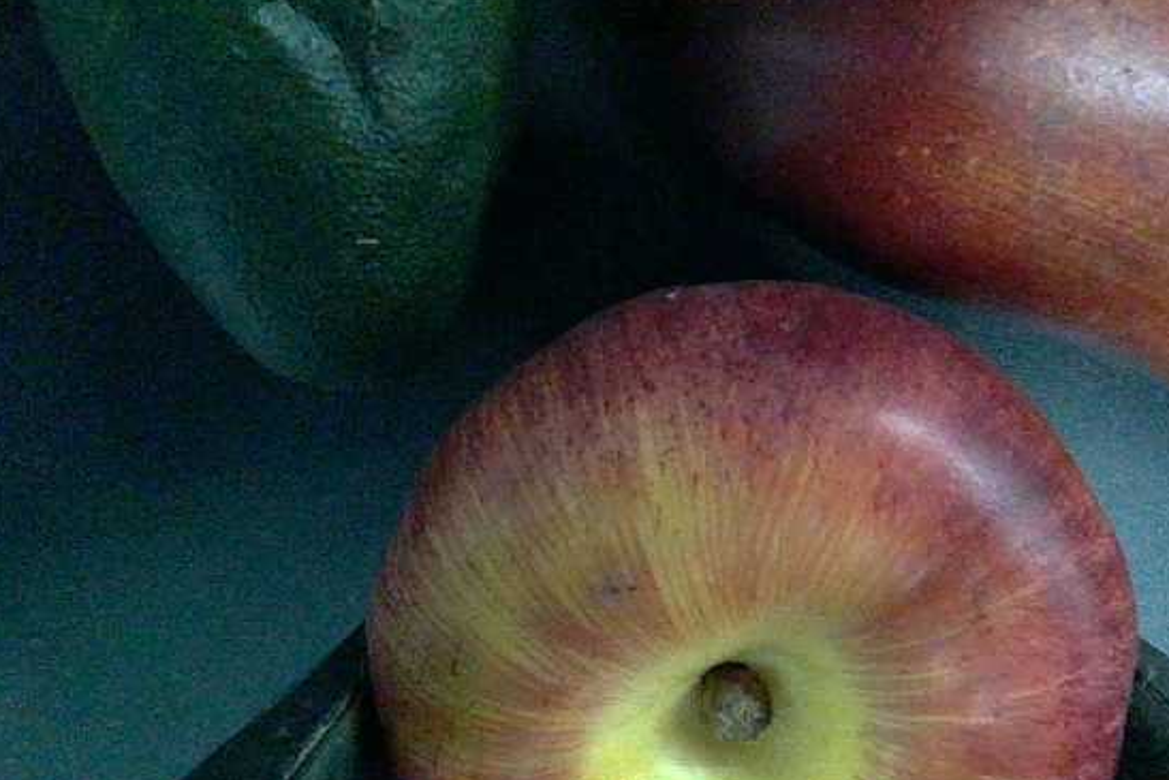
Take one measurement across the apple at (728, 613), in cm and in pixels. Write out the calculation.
Physical size ≈ 7.0 cm
Opposite edges: (370, 613), (1133, 613)
Size in pixels = 1133 - 370 = 763 px
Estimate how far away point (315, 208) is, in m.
0.089
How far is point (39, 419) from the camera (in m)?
0.134
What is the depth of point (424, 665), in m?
0.074
